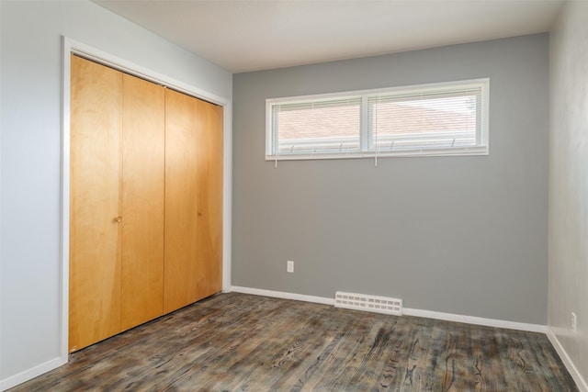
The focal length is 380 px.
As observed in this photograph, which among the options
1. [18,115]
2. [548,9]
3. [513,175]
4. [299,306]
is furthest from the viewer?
[299,306]

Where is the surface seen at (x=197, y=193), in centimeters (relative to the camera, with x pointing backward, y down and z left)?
(-388, -3, 97)

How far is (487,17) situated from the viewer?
290cm

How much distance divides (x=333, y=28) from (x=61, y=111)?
2.11 meters

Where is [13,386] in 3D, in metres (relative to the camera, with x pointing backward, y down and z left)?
(-2.21, 1.10, 1.62)

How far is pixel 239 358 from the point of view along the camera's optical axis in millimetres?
2645

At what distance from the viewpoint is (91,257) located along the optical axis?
2.76m

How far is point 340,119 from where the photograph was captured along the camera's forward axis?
3947mm

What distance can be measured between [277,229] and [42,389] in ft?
8.05

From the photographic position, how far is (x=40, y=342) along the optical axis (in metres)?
2.38

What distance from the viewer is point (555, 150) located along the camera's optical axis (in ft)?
9.65

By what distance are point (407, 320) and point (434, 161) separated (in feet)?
4.83

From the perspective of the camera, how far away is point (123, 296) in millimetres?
3041

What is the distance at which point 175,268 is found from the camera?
3596 millimetres

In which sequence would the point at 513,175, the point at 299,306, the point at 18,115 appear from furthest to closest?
1. the point at 299,306
2. the point at 513,175
3. the point at 18,115

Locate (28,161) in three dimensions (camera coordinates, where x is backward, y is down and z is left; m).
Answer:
(-2.30, -0.21, 1.60)

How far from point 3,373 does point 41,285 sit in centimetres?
51

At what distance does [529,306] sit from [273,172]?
2.69m

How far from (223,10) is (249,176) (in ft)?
6.15

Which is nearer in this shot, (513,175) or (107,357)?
(107,357)

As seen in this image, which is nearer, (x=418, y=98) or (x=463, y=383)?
(x=463, y=383)

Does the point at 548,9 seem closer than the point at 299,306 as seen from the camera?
Yes

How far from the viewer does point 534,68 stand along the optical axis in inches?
126
